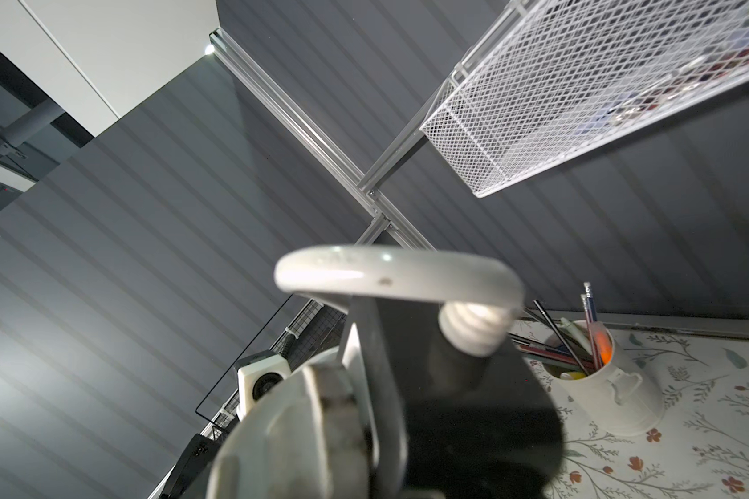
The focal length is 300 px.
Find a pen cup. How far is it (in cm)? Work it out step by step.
Location: (620, 397)
Endpoints: (582, 408), (635, 363)
Size in the image = √((635 - 582)² + (408 - 363)²) = 70 px
Actual size ≈ 8.4 cm
Distance from the camera = focal length · actual size / size in the image = 300 · 8.4 / 70 = 36.0 cm
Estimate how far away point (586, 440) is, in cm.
42.4
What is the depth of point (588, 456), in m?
0.410
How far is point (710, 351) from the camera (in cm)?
38.2
